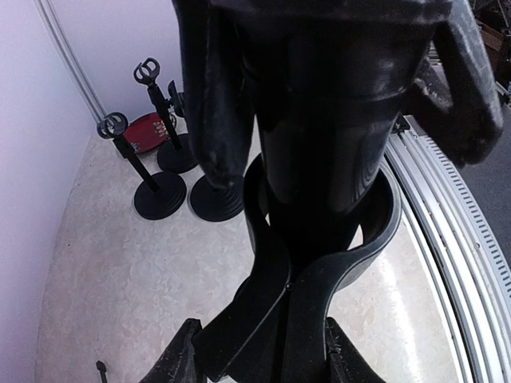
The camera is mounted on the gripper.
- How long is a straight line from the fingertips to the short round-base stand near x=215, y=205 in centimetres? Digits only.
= 41.5
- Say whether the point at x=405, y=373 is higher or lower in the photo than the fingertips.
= lower
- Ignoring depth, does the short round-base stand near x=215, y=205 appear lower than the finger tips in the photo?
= no
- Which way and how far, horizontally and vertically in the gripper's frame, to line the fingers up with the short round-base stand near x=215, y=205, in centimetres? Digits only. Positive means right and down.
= -7.2, 15.5
